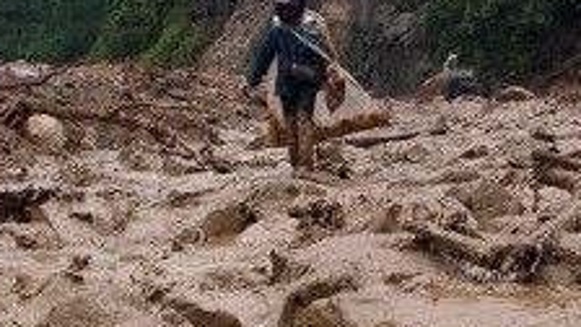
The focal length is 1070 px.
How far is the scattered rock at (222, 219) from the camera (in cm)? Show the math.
Opposite edges: (200, 233), (251, 208)
True size: about 34.0 cm
Size in the image = sqrt((251 - 200)^2 + (233 - 208)^2) = 57 px
Depth = focal length * true size / size in the image = 1070 * 34.0 / 57 = 638.2 cm
